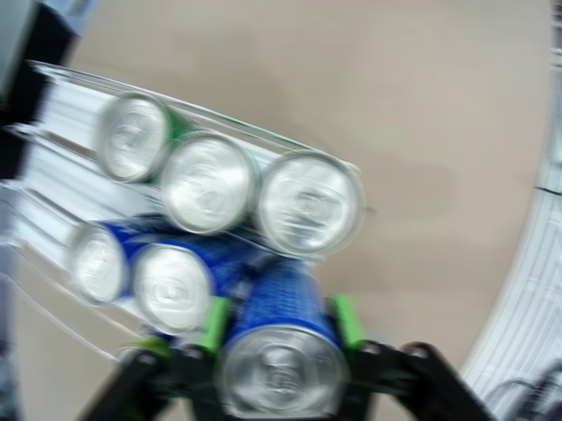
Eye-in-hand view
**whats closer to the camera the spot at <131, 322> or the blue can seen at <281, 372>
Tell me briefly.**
I'd say the blue can seen at <281, 372>.

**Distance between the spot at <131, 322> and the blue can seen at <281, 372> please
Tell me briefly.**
I'd say 0.278 metres.

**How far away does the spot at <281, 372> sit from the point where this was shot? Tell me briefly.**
About 0.107 metres from the camera.

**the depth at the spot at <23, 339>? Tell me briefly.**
0.336 metres from the camera.

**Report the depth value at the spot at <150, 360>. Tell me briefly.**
Approximately 0.096 metres.

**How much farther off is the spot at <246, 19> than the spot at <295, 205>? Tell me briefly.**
0.135 metres.

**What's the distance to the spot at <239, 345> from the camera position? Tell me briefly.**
0.107 metres, roughly.

